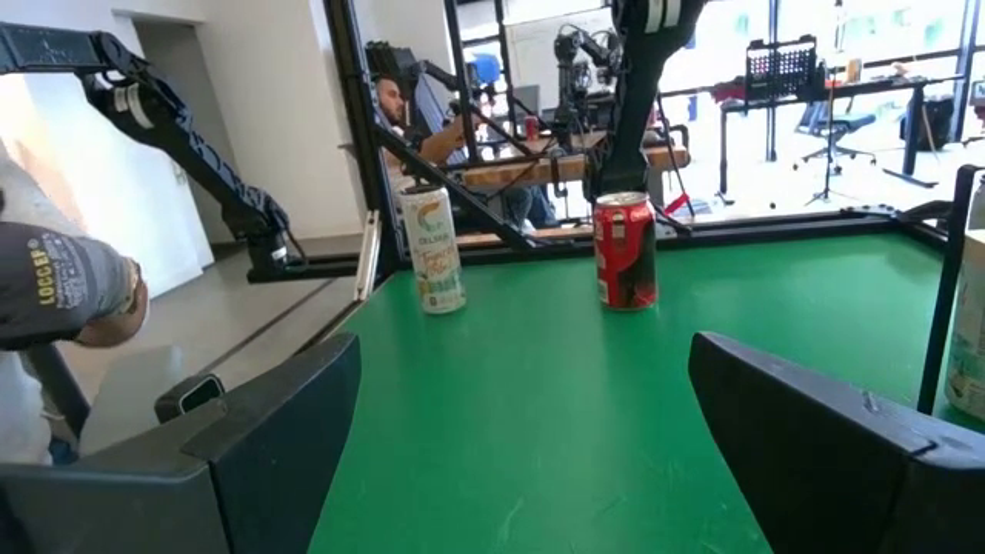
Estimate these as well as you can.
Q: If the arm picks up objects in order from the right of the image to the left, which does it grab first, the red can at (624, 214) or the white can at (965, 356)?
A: The white can
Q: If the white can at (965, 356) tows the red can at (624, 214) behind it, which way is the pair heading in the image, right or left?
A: Right
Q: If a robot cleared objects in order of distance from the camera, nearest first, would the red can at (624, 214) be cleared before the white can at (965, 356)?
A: No
